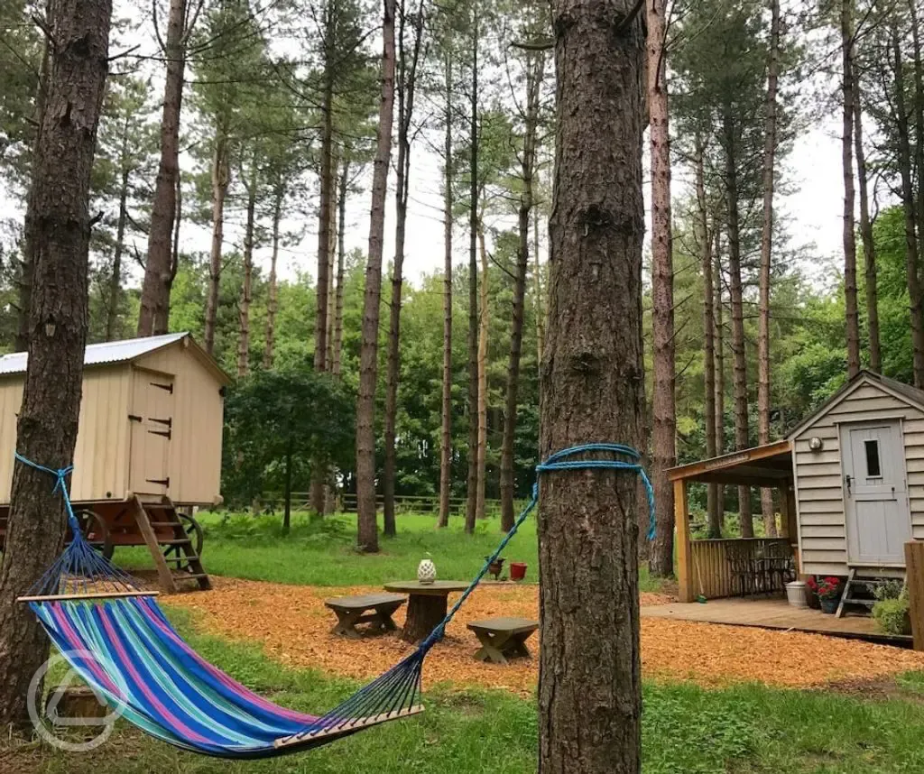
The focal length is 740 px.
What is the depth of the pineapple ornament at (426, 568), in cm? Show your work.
Edges: (427, 554), (427, 583)
Real span ≈ 24.5 cm
Span in the image = 583 - 554 = 29 px
Distance = focal length × real span / span in the image = 740 × 24.5 / 29 = 625.2 cm
